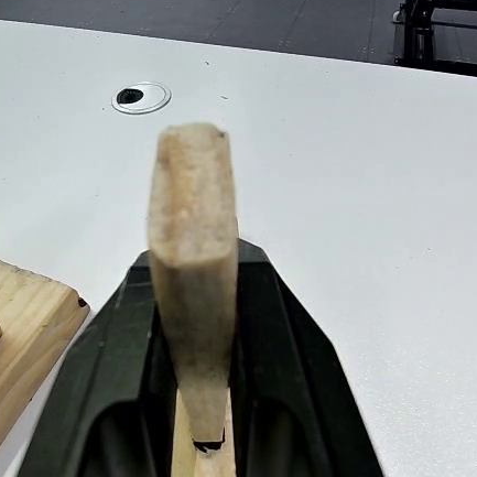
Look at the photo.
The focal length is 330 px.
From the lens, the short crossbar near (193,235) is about 0.055 metres away.
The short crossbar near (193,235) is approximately 0.014 metres in width.
